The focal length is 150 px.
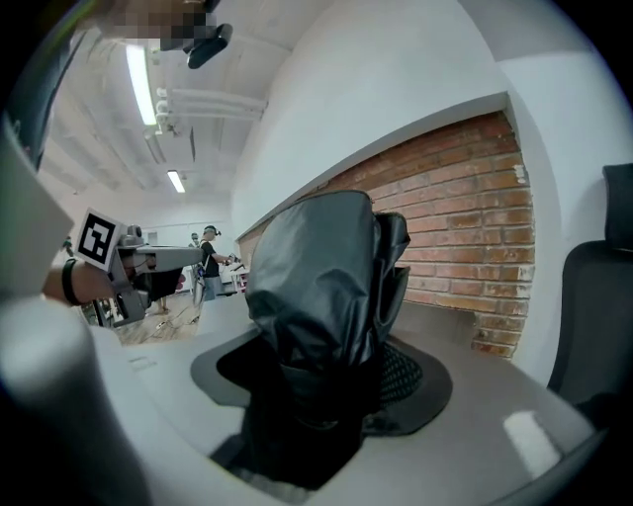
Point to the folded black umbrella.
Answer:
(322,287)

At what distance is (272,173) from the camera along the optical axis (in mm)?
1249

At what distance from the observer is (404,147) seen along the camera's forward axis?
0.491 metres

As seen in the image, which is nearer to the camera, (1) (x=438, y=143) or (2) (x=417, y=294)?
(1) (x=438, y=143)

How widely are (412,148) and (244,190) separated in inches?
100.29

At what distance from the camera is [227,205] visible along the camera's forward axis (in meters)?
3.650

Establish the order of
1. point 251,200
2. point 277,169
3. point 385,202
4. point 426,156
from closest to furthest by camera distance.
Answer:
point 426,156, point 385,202, point 277,169, point 251,200

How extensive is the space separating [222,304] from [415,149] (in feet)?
4.051

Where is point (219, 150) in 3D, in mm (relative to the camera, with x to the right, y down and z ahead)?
(-1899, -1903, 2231)

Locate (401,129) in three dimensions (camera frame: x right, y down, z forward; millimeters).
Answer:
(285, -411, 388)

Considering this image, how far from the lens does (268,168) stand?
132.0cm

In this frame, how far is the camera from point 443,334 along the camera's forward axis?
0.318 m

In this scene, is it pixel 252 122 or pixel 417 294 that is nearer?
pixel 417 294

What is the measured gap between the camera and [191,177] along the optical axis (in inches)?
107.64

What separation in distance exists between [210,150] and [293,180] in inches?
103.33

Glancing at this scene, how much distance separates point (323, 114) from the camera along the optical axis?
0.638 metres

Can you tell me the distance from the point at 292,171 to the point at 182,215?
3.964 metres

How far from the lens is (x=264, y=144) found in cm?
138.1
